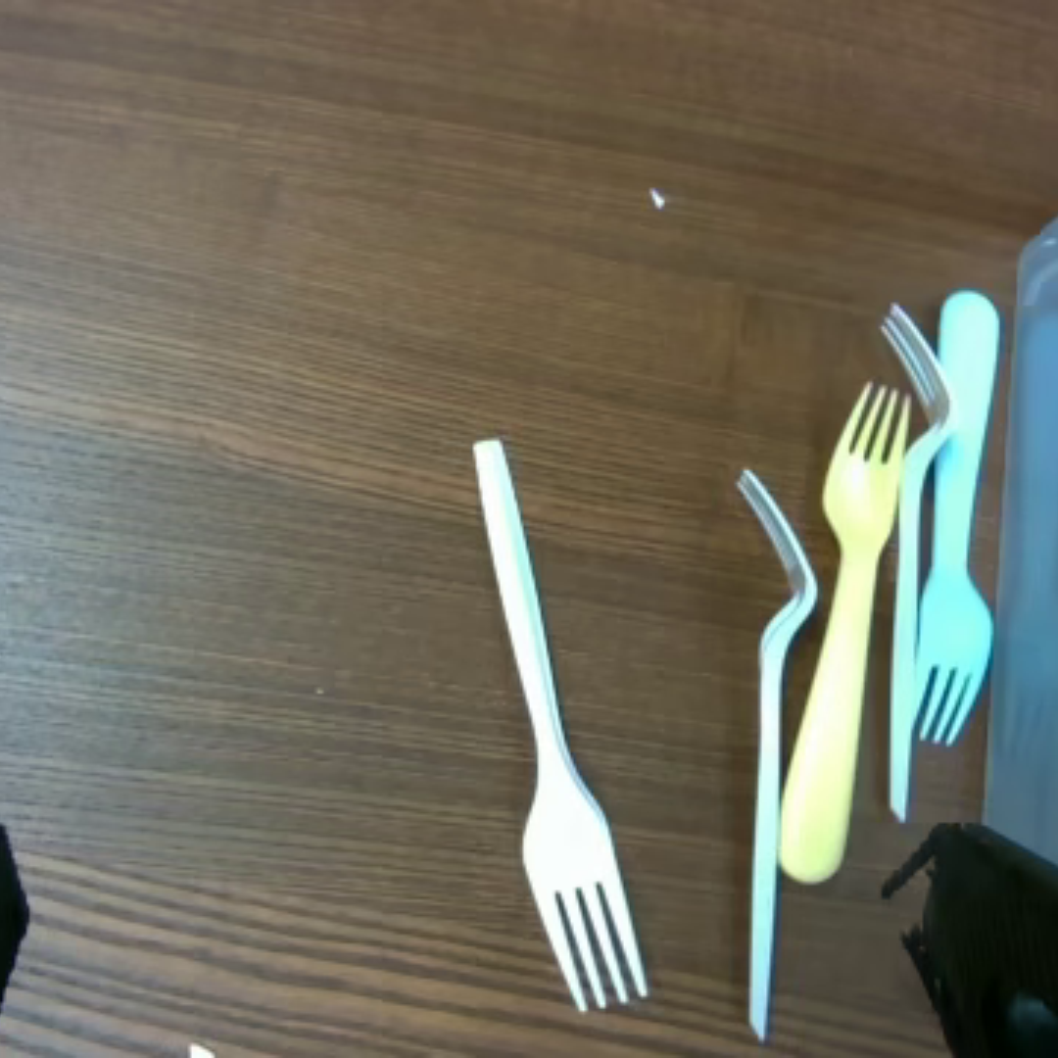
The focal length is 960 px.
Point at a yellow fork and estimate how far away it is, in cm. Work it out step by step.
Position in the image: (865, 468)
Endpoints: (802, 882), (877, 386)
Span in pixels = √((877 − 802)² + (882 − 386)²) = 502 px
Real span ≈ 16.7 cm
Depth = focal length × real span / span in pixels = 960 × 16.7 / 502 = 31.9 cm
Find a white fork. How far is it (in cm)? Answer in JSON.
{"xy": [571, 862], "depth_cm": 27.8}
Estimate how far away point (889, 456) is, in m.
0.322
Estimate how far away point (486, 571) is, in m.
0.298
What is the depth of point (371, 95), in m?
0.330
